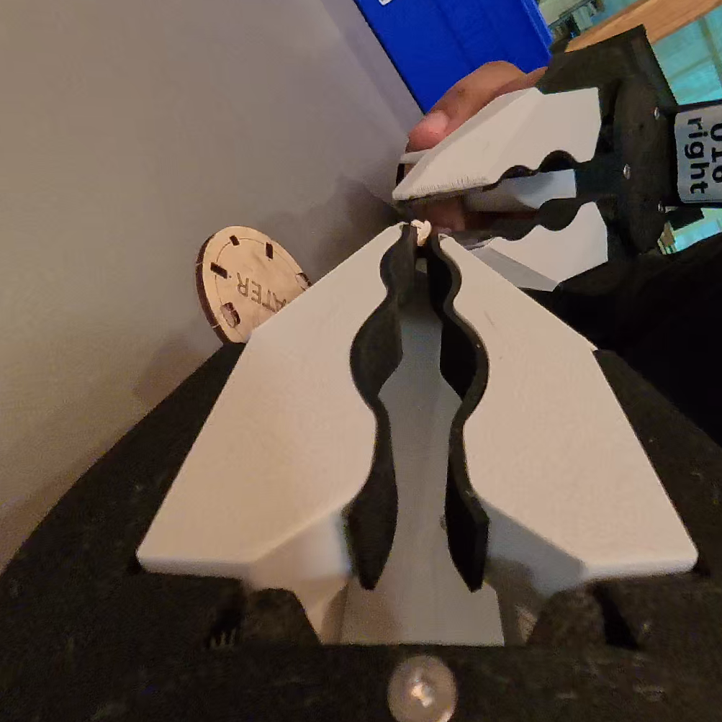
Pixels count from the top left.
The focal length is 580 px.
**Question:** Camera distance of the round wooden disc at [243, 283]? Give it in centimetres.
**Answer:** 18.9 cm

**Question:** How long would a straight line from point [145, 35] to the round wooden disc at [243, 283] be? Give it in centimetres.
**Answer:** 9.5 cm

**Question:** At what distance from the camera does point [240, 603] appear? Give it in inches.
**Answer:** 2.6 in

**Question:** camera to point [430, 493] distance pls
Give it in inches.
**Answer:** 9.5 in

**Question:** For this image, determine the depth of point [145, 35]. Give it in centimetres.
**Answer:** 19.8 cm

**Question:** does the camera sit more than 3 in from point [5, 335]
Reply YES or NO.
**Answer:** YES

